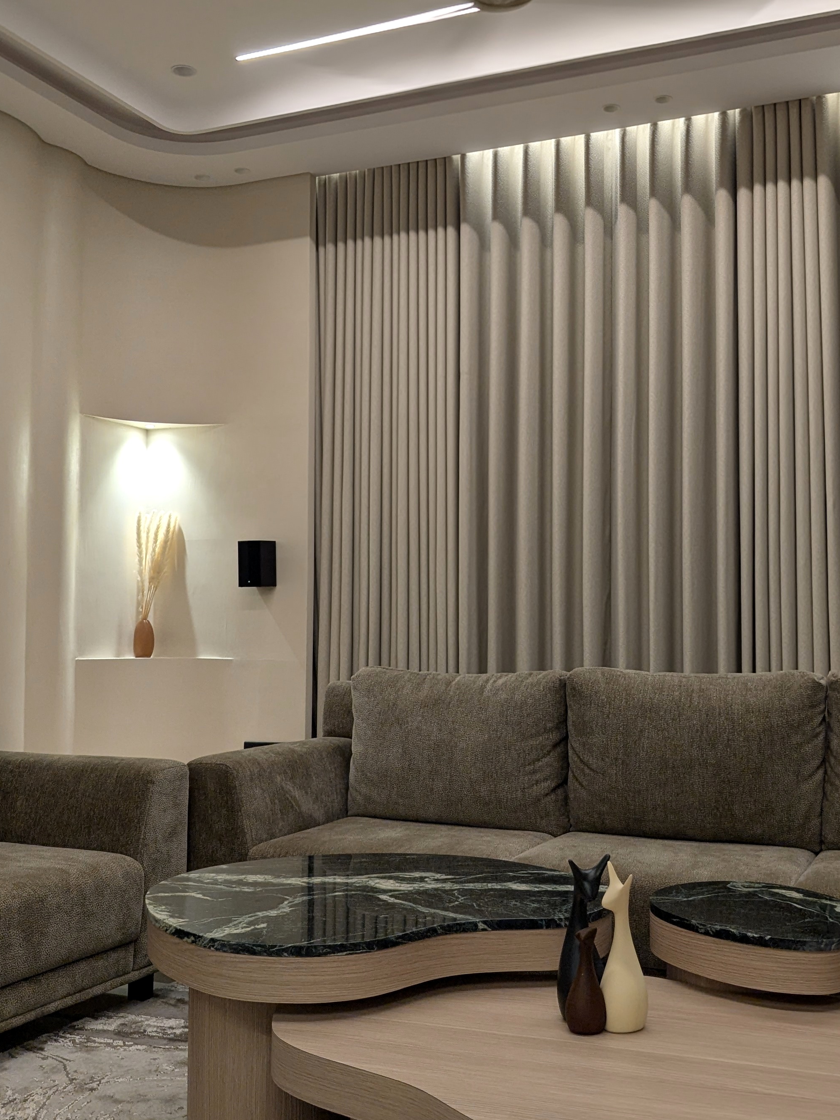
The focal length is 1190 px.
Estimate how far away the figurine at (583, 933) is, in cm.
205.1
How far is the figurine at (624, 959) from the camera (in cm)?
200.9
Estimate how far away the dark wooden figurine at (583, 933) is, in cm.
205.1
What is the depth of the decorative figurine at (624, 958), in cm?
200.9
